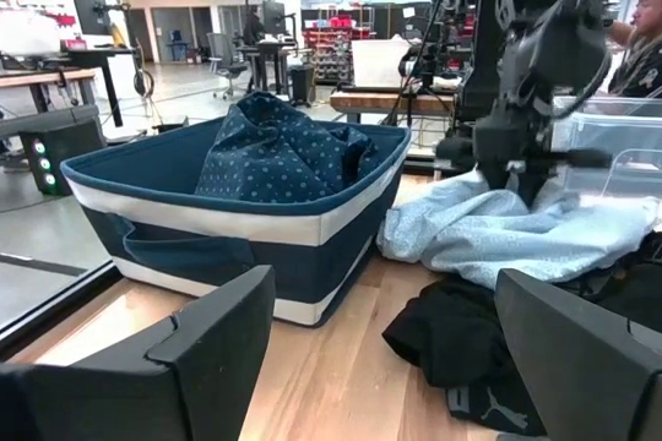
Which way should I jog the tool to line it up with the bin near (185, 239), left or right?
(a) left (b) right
a
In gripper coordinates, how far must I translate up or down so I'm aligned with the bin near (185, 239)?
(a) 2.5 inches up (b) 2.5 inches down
b
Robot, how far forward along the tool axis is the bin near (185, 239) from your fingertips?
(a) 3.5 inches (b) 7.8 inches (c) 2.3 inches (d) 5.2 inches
b
